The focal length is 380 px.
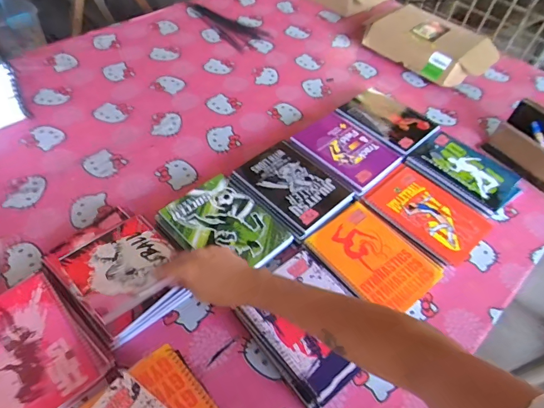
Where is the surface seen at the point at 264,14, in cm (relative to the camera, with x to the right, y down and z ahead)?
(-2.6, -62.6, 126.2)

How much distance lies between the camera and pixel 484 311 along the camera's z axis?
673mm

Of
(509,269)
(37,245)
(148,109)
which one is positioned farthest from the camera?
(148,109)

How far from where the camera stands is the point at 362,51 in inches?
46.48

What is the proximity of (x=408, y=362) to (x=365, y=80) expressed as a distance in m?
0.90

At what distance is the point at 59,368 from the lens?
504mm

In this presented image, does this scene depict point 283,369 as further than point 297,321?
Yes

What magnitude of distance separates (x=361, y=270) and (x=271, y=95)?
0.56m

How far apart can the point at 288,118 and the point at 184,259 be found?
531mm

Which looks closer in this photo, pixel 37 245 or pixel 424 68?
pixel 37 245

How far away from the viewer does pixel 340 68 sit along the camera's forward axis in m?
1.11

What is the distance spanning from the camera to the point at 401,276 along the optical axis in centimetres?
66.2

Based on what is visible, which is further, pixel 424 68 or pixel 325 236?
pixel 424 68

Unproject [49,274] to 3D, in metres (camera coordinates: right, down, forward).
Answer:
(-0.357, 0.113, 0.600)

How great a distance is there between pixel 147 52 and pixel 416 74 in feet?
2.53

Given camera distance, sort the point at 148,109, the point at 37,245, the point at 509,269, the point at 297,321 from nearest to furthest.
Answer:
the point at 297,321
the point at 37,245
the point at 509,269
the point at 148,109

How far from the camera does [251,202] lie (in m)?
0.72

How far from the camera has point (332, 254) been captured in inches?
26.23

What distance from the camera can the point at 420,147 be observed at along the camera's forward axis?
867 millimetres

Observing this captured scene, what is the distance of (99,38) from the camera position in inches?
42.91

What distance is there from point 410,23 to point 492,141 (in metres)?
0.40

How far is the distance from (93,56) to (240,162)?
0.57m

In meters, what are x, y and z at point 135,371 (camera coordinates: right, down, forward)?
(-0.154, 0.189, 0.422)
